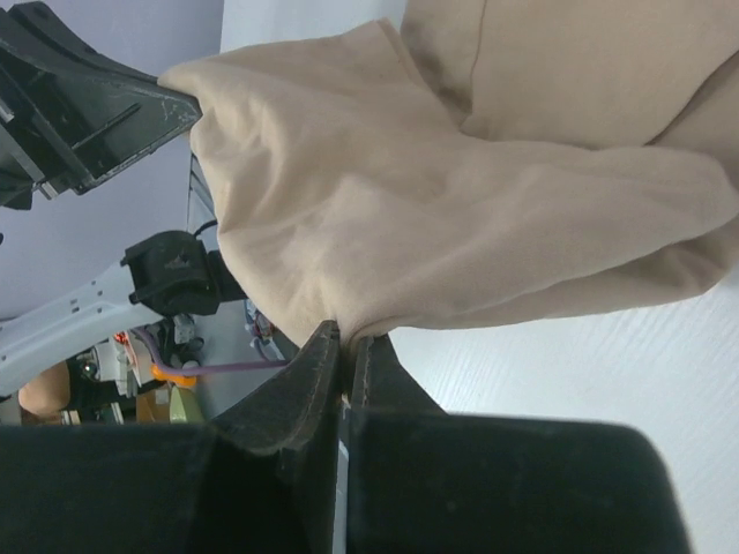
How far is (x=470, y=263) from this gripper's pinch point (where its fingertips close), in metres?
0.044

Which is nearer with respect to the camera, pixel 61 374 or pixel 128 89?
pixel 128 89

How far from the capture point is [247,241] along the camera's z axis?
7.87 inches

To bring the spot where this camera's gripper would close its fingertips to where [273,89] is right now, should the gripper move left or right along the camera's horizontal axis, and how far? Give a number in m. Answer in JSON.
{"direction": "left", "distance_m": 0.041}

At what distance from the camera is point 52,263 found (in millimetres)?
762

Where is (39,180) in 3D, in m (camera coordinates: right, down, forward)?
(-0.187, -0.055, 0.276)

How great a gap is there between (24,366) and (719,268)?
1.945 ft

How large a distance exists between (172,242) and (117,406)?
121.1cm

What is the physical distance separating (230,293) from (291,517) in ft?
1.712

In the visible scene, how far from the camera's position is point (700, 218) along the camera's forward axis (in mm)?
186

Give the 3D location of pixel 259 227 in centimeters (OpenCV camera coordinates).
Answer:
(-4.5, -2.0, 20.4)

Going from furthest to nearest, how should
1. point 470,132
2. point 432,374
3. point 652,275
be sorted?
point 432,374 → point 470,132 → point 652,275

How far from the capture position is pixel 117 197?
0.767 m

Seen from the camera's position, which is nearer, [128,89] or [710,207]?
[710,207]

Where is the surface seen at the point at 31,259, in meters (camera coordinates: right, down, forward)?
(-0.513, -0.027, 0.741)

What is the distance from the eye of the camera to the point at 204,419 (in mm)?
895

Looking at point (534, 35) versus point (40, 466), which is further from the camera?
point (534, 35)

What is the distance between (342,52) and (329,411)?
0.277m

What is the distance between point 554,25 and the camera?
0.855 ft

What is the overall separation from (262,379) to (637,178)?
0.541 m

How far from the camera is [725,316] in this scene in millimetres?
217

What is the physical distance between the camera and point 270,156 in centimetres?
22.1

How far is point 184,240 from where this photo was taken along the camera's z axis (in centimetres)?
53.4

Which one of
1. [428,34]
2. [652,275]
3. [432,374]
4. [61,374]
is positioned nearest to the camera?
[652,275]

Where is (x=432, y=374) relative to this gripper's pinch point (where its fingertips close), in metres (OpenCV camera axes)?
(0.056, 0.058, 0.234)

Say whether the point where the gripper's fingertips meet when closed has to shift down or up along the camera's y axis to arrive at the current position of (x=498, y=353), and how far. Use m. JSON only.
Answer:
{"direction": "down", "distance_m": 0.033}

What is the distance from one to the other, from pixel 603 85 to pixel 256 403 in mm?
238
